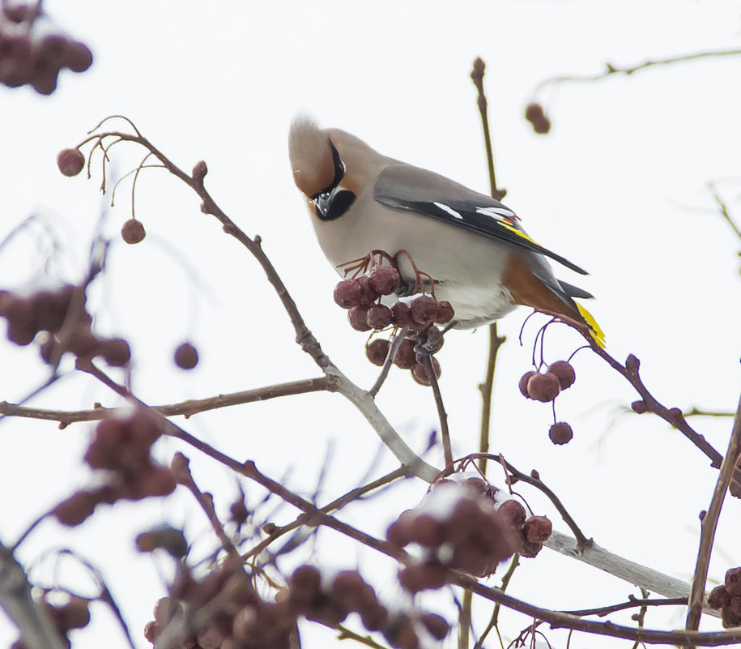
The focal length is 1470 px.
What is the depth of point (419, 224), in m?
0.690
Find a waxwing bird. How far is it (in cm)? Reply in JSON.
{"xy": [427, 229], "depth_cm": 68.7}
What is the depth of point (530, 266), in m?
0.689
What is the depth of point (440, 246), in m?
0.686
